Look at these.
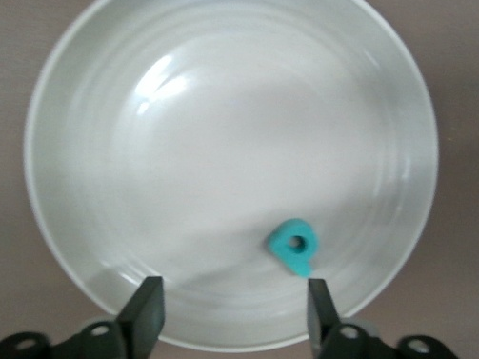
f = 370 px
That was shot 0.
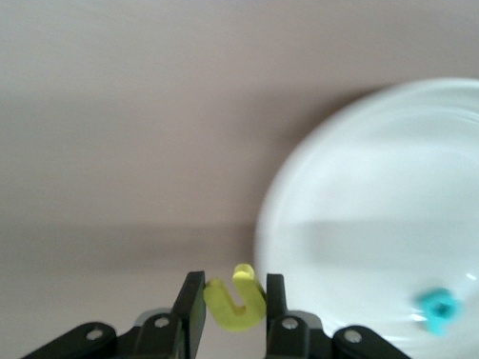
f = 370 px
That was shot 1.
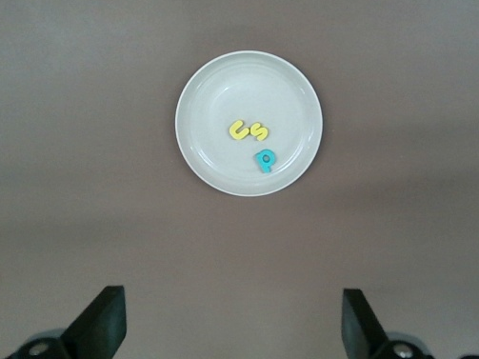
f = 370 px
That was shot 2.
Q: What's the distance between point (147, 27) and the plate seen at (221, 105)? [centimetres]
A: The distance of point (147, 27) from the plate seen at (221, 105) is about 14.1 cm.
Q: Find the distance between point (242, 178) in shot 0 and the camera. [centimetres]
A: The scene depth at point (242, 178) in shot 0 is 20.0 cm.
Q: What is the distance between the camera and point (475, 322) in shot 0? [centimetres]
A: Point (475, 322) in shot 0 is at a depth of 23.0 cm.
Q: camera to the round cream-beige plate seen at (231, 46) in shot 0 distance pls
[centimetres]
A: Looking through the camera, the round cream-beige plate seen at (231, 46) in shot 0 is about 18.0 cm away.
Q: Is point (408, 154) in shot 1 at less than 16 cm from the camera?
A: No.
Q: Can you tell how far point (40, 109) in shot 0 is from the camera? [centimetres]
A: Point (40, 109) in shot 0 sits 17.3 cm from the camera.
